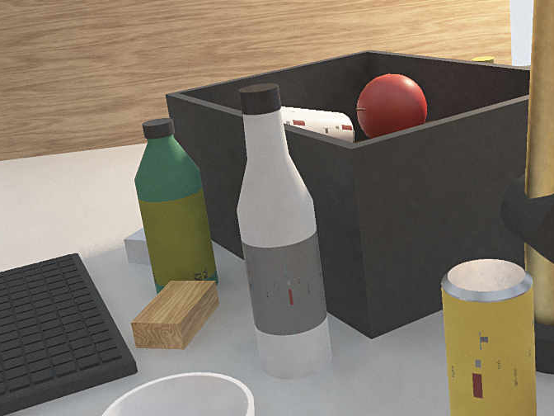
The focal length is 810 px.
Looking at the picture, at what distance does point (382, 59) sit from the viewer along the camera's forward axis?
1.060 metres

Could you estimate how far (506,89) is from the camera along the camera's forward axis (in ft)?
2.870

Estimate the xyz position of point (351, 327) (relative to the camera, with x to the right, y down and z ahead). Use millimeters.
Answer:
(66, 106, 719)

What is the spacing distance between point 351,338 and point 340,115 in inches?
14.11

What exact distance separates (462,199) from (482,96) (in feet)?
0.807

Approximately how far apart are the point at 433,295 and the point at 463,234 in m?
0.061

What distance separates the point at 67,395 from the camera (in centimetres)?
67.4

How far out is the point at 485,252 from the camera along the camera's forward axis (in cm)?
73.7

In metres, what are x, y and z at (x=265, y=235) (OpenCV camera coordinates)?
(-0.009, 0.021, 0.610)

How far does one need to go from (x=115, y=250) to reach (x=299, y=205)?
0.431m

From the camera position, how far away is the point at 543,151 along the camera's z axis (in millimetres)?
565

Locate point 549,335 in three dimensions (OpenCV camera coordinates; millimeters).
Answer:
(202, 94, 593)

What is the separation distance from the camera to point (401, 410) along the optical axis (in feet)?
1.929

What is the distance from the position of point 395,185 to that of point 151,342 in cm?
26.0

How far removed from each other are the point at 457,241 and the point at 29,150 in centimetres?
100.7

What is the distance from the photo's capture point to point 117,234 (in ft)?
3.400

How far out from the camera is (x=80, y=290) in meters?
0.836

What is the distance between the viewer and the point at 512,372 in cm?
46.7
